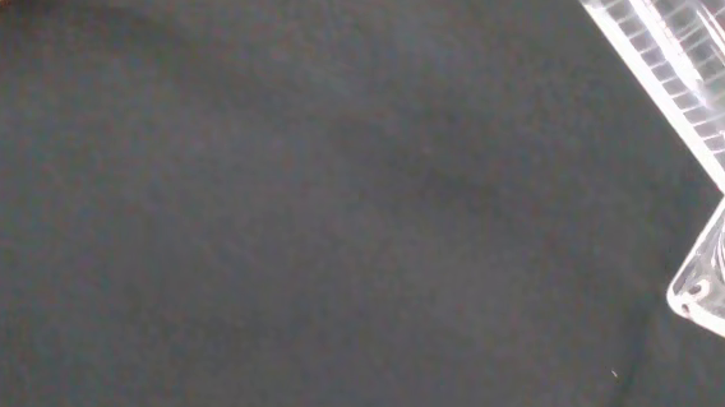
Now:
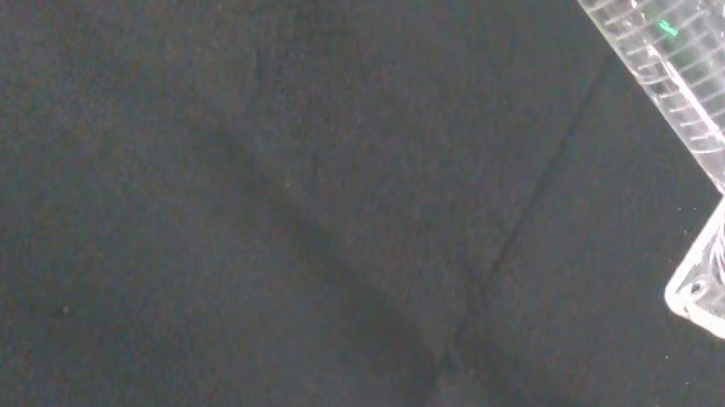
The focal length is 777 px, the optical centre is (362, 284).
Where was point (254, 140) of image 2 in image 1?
[381, 123]
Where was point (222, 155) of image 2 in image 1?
[352, 145]
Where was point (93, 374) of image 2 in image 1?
[278, 386]
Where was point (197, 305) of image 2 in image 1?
[362, 298]
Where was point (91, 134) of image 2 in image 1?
[222, 159]
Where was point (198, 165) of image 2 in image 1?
[330, 161]
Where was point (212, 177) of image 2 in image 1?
[347, 170]
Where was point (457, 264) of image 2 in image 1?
[637, 193]
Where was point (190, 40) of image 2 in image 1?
[294, 44]
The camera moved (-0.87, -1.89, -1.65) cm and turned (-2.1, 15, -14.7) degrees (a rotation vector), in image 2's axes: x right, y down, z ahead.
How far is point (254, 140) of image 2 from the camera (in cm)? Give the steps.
Match in image 1: (381, 123)
Lens distortion: small
Without the rotation = (381, 123) rotated by (2.1, -15, 14.7) degrees = (222, 73)
Parallax in y = 73 - 140 = -67 px
Pixels from centre = 73 - 284 = -211 px
Depth = (focal length × move down - pixels from centre × move ahead) / parallax = (777 × (-1.89) - (-211) × (-1.65)) / (-67) = (-1468.53 - 348.15) / (-67) = -1816.68 / (-67) = 27.1 cm
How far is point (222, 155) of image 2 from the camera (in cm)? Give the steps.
Match in image 1: (352, 145)
Lens distortion: small
Without the rotation = (352, 145) rotated by (2.1, -15, 14.7) degrees = (186, 86)
Parallax in y = 86 - 155 = -69 px
Pixels from centre = 86 - 284 = -198 px
Depth = (focal length × move down - pixels from centre × move ahead) / parallax = (777 × (-1.89) - (-198) × (-1.65)) / (-69) = (-1468.53 - 326.7) / (-69) = -1795.23 / (-69) = 26.0 cm
